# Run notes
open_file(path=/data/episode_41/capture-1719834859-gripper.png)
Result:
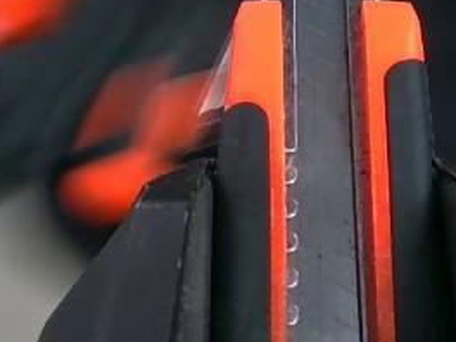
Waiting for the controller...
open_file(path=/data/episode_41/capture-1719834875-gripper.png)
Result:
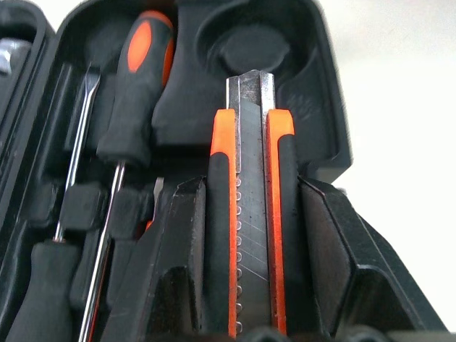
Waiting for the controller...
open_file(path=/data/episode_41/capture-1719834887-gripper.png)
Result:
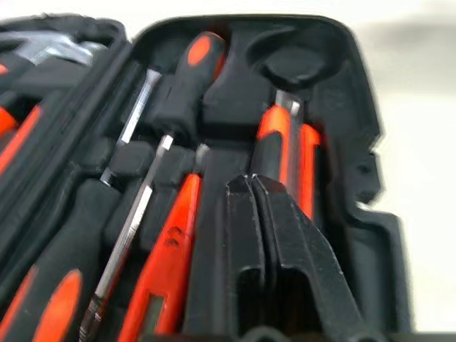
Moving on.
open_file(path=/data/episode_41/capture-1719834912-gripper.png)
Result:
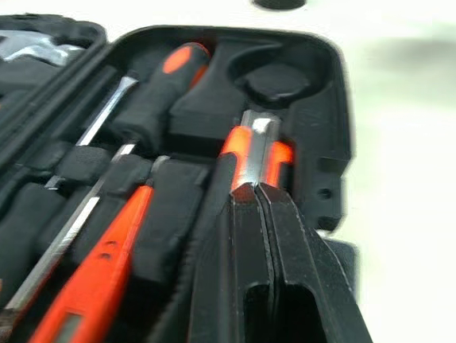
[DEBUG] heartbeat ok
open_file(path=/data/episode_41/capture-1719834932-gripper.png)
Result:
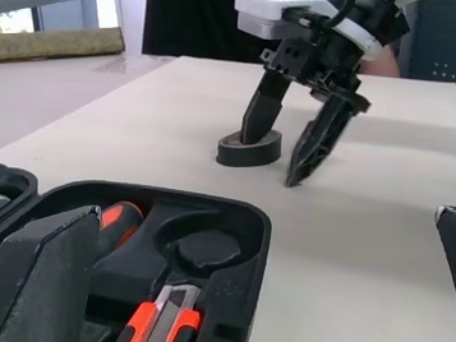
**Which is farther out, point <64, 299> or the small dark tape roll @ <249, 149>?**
The small dark tape roll @ <249, 149>

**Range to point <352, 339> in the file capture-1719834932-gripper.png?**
Approx. 0.223 meters

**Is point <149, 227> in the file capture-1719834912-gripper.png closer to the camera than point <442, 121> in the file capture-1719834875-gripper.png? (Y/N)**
Y

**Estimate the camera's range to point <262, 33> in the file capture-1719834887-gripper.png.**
Approx. 0.183 meters

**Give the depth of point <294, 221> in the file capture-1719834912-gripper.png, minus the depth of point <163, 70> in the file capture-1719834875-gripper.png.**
-0.072 meters

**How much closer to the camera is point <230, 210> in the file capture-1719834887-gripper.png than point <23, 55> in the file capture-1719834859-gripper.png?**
0.129 meters

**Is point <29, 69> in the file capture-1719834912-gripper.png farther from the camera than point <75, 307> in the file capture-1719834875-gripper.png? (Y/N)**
Y

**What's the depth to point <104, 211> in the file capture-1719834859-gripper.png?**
Approx. 0.180 meters

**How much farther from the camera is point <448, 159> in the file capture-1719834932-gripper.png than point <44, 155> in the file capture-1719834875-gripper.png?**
0.289 meters

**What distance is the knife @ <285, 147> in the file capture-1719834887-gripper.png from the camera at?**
Approx. 0.122 meters

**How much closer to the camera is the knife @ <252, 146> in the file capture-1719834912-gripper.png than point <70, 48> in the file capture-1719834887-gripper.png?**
0.061 meters

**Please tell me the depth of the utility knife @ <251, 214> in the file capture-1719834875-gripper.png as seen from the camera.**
Approx. 0.086 meters

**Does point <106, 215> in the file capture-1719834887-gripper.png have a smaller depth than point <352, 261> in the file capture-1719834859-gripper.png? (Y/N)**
N

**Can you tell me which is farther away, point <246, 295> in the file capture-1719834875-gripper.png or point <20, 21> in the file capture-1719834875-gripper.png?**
Point <20, 21> in the file capture-1719834875-gripper.png

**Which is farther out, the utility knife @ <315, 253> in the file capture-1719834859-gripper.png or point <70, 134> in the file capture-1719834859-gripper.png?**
Point <70, 134> in the file capture-1719834859-gripper.png

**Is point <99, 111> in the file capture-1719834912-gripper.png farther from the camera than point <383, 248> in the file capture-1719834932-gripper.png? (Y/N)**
N

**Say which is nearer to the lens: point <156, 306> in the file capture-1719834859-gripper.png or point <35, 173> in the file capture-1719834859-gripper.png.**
Point <156, 306> in the file capture-1719834859-gripper.png

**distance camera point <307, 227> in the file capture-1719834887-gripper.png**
Approx. 0.070 meters

